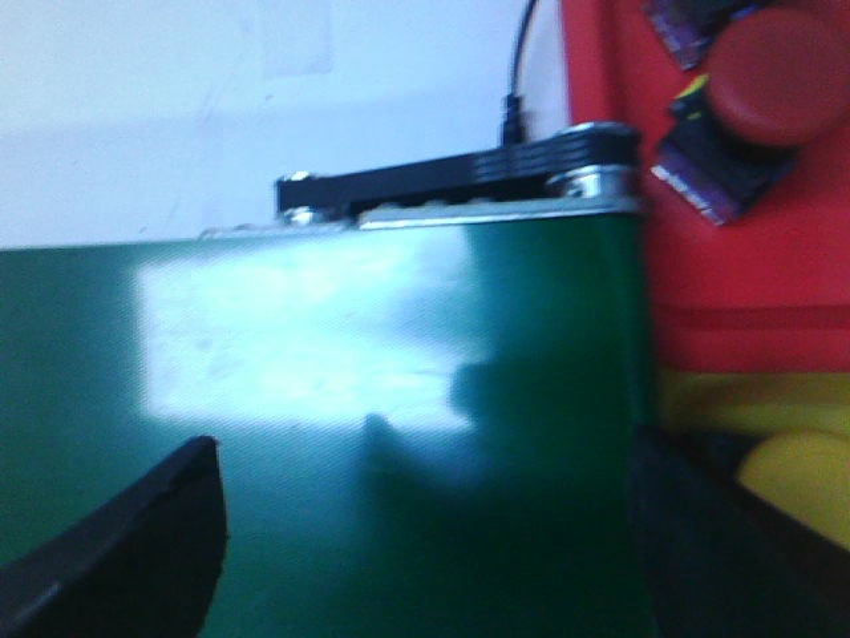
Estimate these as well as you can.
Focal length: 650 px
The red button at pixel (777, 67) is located 0.14 m from the end effector's fingertips.
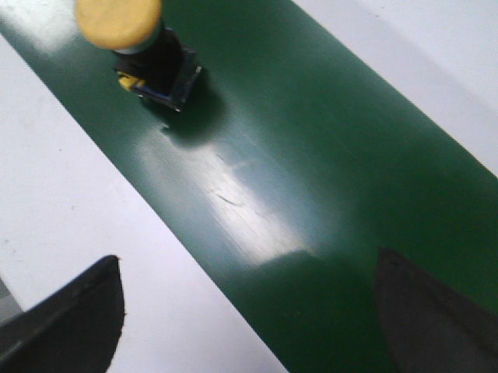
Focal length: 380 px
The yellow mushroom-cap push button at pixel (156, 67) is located 0.12 m from the end effector's fingertips.
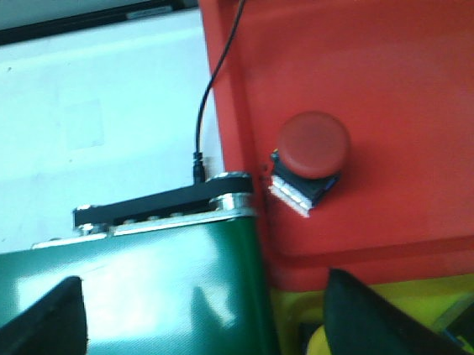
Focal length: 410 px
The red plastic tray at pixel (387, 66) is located 0.26 m from the end effector's fingertips.
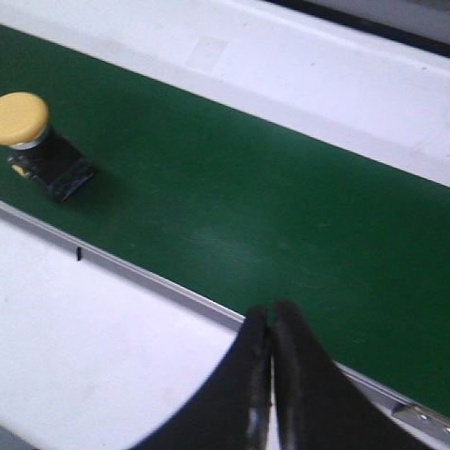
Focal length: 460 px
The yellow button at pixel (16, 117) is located 0.24 m from the end effector's fingertips.
